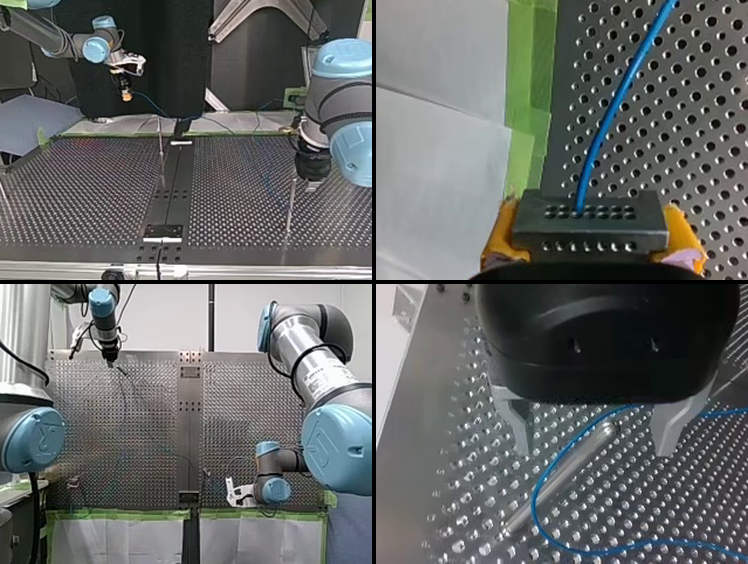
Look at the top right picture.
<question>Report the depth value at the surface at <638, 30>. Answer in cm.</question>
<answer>~36.7cm</answer>
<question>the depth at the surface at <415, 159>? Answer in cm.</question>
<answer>~51.8cm</answer>
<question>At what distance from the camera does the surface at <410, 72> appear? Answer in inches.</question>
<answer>~19.1in</answer>
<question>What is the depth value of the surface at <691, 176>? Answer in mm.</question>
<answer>~378mm</answer>
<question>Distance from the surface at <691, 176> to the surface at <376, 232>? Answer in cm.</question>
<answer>~43.8cm</answer>
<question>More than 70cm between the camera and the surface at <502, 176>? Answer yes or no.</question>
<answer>no</answer>
